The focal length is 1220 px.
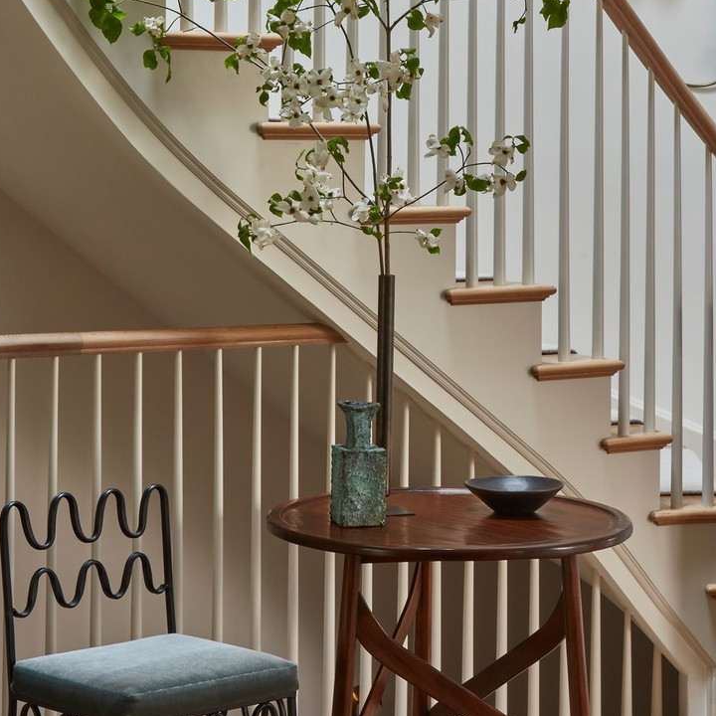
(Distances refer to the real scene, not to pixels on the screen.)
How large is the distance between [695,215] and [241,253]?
1.88 metres

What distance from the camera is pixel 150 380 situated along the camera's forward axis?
371cm

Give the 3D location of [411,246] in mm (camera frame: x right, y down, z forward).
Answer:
(122, -256, 2789)

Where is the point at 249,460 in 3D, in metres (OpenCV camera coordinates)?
(-0.33, 0.31, 3.78)

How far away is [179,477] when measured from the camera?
2.78 meters

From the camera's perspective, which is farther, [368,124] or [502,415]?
[502,415]

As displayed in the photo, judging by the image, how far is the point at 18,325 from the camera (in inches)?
142

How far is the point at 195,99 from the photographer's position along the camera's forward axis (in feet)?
8.40

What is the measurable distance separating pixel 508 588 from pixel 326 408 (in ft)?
3.91

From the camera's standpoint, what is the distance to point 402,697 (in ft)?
9.82

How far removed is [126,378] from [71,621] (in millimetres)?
727

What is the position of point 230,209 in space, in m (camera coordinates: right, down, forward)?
(-0.27, -0.32, 2.61)

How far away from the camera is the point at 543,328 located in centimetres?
422

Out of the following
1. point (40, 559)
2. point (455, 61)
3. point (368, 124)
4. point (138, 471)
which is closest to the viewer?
point (368, 124)

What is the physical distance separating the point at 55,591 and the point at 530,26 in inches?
63.0

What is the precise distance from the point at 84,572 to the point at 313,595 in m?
1.78

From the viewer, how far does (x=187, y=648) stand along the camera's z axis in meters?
2.12

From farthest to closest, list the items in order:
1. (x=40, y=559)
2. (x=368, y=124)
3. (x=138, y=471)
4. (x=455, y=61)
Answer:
(x=455, y=61)
(x=40, y=559)
(x=138, y=471)
(x=368, y=124)

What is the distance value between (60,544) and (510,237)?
1.76 meters

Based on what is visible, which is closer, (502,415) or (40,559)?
(502,415)

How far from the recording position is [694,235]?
13.2ft

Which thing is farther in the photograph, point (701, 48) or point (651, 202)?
point (701, 48)

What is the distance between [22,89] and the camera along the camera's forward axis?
2.73 metres
